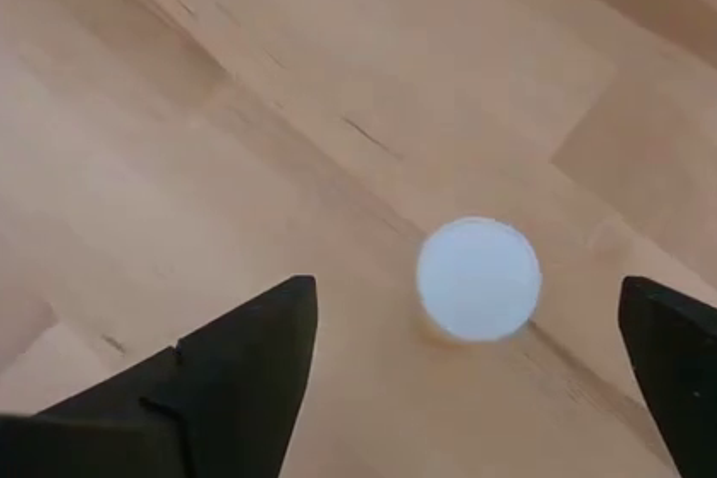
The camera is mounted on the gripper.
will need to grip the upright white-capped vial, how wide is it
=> 25 mm
